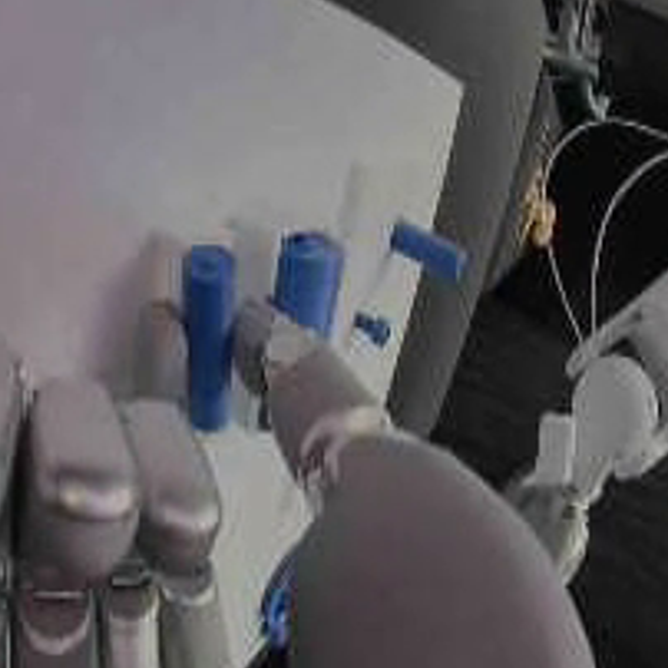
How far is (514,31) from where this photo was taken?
1.458ft

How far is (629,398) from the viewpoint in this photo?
35.3 cm

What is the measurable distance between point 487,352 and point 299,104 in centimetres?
215.2

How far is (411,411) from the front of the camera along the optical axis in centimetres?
56.0

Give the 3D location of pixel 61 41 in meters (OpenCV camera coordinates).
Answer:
(-0.058, -0.057, 0.084)

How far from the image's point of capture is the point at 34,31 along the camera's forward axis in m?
0.08

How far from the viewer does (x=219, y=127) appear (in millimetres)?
136

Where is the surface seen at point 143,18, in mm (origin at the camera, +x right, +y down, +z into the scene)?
(-45, -69, 101)

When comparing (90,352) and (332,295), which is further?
(332,295)

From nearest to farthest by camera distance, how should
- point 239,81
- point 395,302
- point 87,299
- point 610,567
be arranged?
1. point 87,299
2. point 239,81
3. point 395,302
4. point 610,567

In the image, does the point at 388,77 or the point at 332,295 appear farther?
the point at 388,77

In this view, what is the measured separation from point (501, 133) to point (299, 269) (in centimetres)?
45.2

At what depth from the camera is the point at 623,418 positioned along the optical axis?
35.4cm

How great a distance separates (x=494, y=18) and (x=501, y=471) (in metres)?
1.31

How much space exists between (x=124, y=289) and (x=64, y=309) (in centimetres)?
2.0

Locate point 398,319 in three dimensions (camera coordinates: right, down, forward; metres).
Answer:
(0.051, -0.010, 0.359)

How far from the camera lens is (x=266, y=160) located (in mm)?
160

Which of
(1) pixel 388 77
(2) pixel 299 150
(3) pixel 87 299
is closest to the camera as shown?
(3) pixel 87 299

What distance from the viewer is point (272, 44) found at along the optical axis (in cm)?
14.6

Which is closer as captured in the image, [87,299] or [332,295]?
[87,299]

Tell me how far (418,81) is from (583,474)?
30.3 centimetres

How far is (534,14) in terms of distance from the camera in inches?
20.13

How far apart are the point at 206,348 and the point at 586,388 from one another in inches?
14.80
